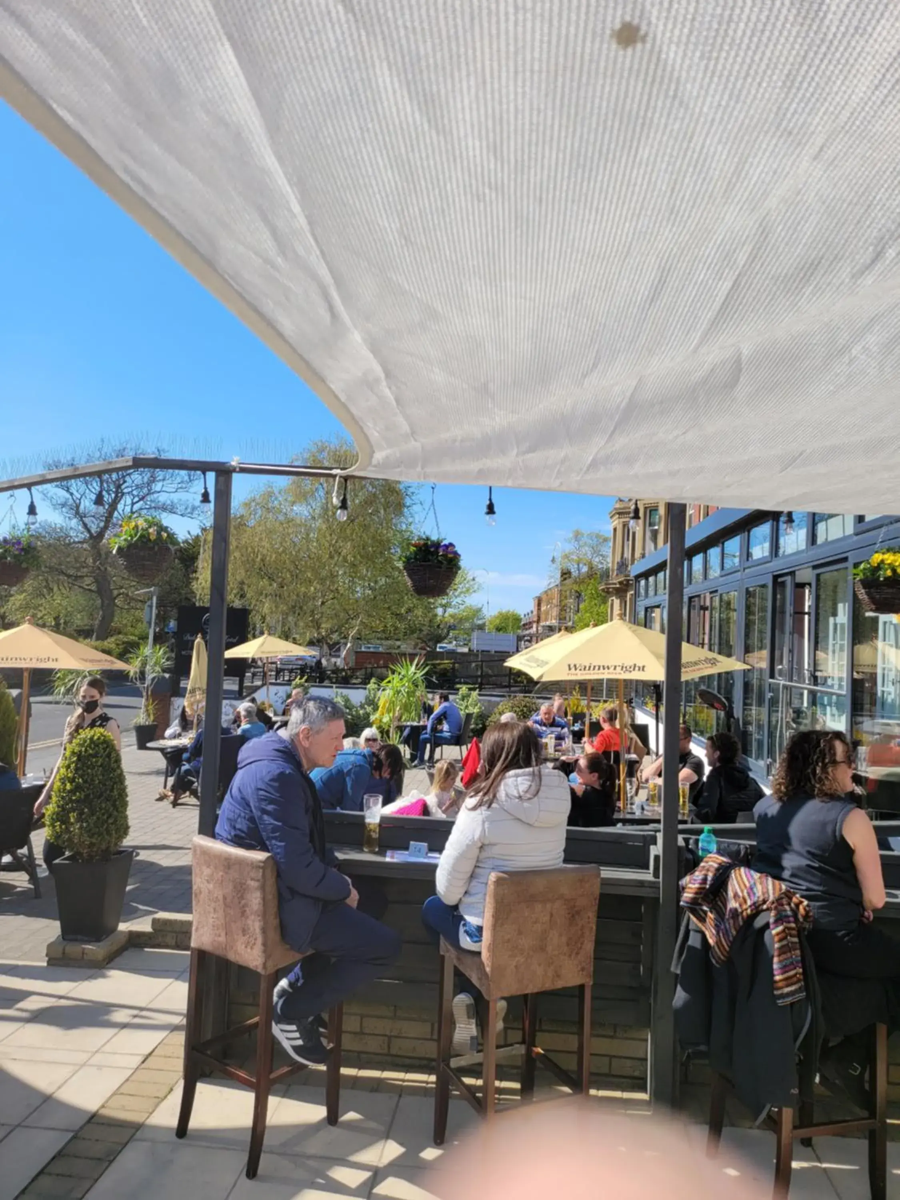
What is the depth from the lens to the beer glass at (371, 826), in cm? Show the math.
Edge pixels: (372, 793), (372, 852)
Real span parallel to the image plane: about 26.6 cm
Span in pixels = 852 - 793 = 59 px
Focal length: about 830 px
Distance = focal length * real span / span in pixels = 830 * 26.6 / 59 = 374.2 cm
